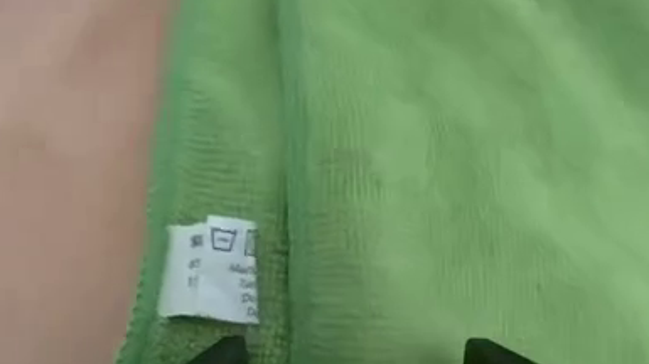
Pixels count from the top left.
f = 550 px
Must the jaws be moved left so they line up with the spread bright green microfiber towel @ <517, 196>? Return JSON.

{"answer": false}

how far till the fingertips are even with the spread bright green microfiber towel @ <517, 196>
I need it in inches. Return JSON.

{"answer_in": 1.3}

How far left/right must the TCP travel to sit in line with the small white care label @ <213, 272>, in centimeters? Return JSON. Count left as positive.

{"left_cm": 3.0}

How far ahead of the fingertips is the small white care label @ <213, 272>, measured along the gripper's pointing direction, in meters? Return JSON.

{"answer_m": 0.006}

